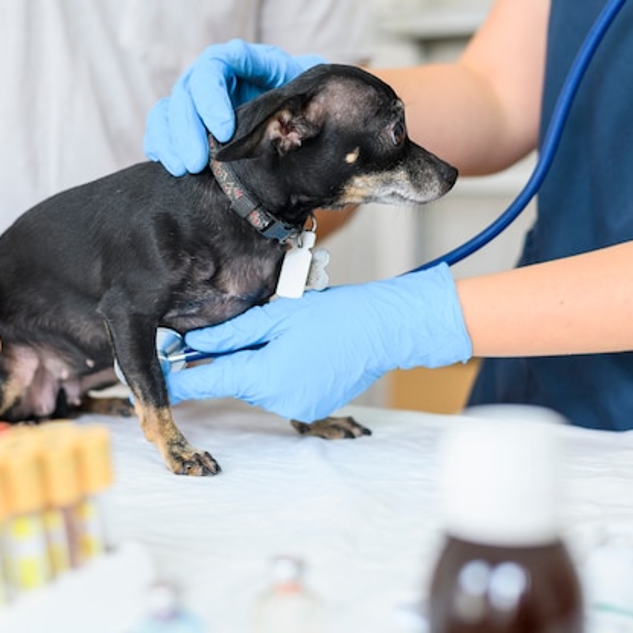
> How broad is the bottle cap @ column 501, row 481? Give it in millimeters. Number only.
35
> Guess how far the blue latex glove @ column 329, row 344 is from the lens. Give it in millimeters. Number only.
803
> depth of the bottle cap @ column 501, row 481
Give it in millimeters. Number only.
420
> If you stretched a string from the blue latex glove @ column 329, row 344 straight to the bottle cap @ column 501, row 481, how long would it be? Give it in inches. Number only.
15.1
